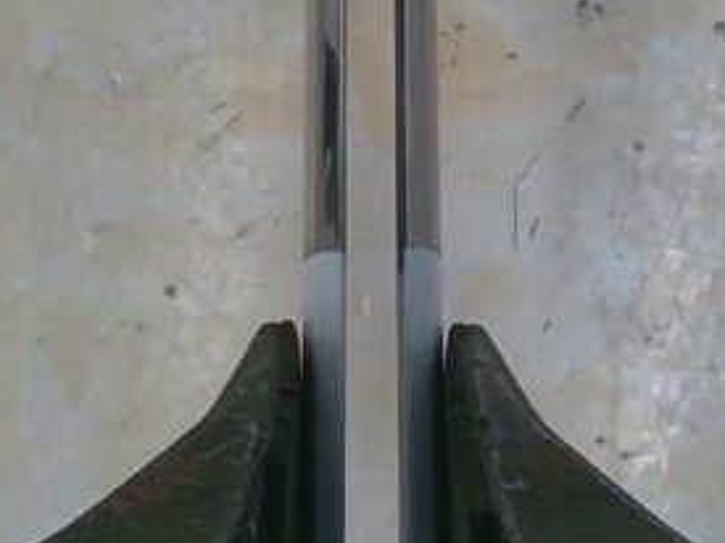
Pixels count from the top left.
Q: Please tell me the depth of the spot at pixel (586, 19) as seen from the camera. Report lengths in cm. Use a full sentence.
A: The z-distance from the camera to the spot at pixel (586, 19) is 20.2 cm.
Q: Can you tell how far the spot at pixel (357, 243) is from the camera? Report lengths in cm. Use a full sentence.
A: The camera is separated from the spot at pixel (357, 243) by 21.3 cm.
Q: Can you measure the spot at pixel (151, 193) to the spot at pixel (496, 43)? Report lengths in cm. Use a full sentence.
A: The direct distance between the spot at pixel (151, 193) and the spot at pixel (496, 43) works out to 7.0 cm.
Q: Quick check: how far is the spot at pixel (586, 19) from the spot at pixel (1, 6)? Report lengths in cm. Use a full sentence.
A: Taking depth into account, the spot at pixel (586, 19) and the spot at pixel (1, 6) are 10.7 cm apart.
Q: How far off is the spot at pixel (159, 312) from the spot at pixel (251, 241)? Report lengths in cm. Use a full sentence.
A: Between the spot at pixel (251, 241) and the spot at pixel (159, 312), the distance is 2.3 cm.
